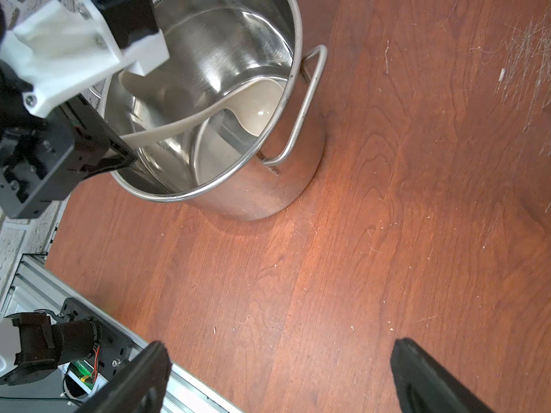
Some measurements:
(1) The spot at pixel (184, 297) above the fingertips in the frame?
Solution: Yes.
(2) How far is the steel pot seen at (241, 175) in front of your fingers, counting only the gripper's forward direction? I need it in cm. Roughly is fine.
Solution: ~17 cm.
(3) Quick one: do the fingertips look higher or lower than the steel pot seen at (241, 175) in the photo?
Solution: Lower.
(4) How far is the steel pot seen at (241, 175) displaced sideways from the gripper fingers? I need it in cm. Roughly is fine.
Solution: 4 cm left.
